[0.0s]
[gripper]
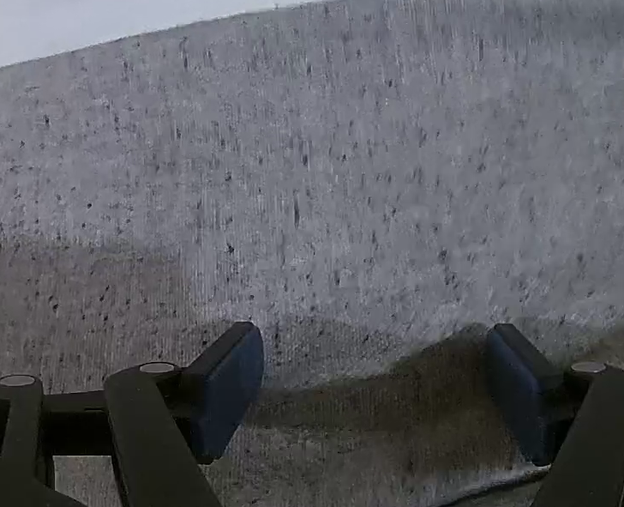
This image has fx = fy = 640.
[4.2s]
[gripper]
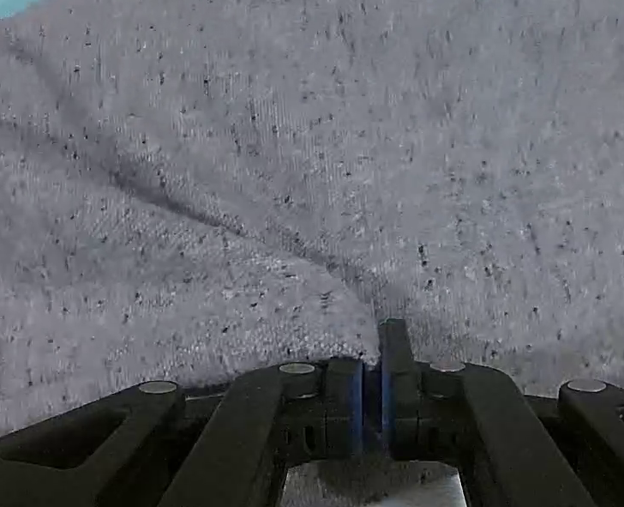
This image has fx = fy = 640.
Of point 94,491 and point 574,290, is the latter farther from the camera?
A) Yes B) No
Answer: A)
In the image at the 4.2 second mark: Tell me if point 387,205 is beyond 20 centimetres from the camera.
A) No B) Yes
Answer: A)
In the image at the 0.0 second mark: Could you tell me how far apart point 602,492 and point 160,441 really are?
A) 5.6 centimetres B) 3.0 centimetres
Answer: A)
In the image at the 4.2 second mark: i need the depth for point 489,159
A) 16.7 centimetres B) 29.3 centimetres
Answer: A)
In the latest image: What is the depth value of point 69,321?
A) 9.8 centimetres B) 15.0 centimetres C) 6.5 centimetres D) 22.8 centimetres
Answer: B)
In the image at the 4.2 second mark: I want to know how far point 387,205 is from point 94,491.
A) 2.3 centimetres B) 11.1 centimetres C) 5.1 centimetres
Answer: B)
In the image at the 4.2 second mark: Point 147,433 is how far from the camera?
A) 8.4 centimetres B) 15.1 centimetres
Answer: A)
